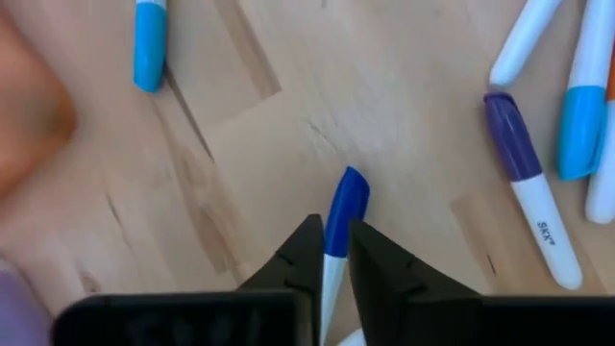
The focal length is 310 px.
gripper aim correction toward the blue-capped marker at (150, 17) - left: 3.2 in, up: 2.9 in
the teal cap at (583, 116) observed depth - 4.9 in
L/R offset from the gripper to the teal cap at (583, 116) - right: 4.0 in
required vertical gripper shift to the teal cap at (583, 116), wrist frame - up: 1.4 in
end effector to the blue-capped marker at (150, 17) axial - 2.2 in
